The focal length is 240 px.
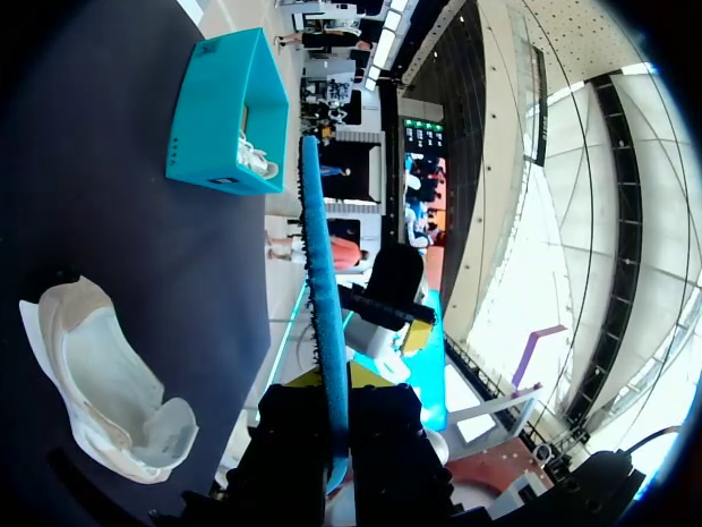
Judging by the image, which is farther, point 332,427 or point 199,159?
point 199,159

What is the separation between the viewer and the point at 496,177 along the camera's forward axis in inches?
195.76

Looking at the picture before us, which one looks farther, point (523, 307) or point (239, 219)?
point (523, 307)

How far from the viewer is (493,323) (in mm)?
4969

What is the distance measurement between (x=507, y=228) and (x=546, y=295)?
1984 millimetres

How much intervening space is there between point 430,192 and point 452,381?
572.3 centimetres

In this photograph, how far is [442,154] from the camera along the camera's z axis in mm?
6881

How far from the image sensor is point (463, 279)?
594.0cm

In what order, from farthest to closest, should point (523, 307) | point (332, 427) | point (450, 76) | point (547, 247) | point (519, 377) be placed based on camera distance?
1. point (450, 76)
2. point (523, 307)
3. point (547, 247)
4. point (519, 377)
5. point (332, 427)

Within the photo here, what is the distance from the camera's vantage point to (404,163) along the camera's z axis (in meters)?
7.038

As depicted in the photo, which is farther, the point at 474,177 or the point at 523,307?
the point at 474,177

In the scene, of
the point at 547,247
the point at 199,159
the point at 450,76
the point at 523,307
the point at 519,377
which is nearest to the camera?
the point at 199,159

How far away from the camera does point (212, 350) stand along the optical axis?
0.470 metres

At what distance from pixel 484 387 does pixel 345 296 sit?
527.9 centimetres

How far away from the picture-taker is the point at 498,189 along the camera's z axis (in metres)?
5.084

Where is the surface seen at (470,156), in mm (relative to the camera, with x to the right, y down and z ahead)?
(3280, -2925, 5523)

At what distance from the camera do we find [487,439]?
6.854ft

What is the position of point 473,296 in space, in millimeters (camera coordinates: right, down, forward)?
(3268, 851, 5741)

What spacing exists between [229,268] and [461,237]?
6.563 m

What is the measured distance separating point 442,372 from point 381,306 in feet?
4.879

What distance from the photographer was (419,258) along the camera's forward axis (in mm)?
301

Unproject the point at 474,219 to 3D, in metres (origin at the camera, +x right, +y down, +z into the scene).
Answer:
(3.164, -1.138, 5.473)

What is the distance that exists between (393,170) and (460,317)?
196.93 inches
